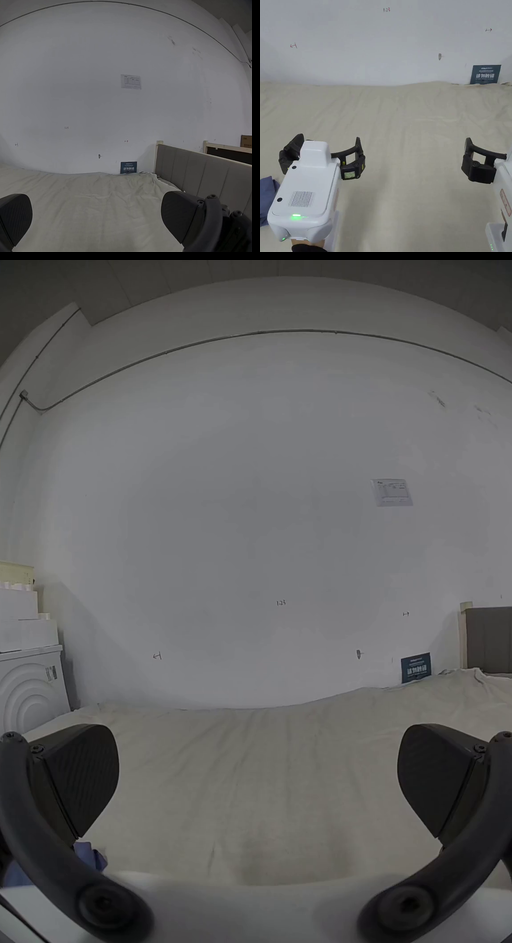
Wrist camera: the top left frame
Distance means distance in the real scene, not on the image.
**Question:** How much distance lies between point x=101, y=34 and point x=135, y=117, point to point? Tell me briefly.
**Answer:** Around 114.2 centimetres.

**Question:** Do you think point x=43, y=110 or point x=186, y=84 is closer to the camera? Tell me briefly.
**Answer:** I'd say point x=43, y=110.

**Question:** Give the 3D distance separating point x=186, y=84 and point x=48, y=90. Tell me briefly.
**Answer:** About 169.1 centimetres.

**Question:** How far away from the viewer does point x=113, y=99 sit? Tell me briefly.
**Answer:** Around 117.5 centimetres.

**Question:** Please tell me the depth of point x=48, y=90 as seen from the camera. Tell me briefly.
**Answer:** Approximately 101.8 centimetres.

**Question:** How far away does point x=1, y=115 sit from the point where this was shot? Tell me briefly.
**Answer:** It's roughly 84.7 centimetres from the lens.

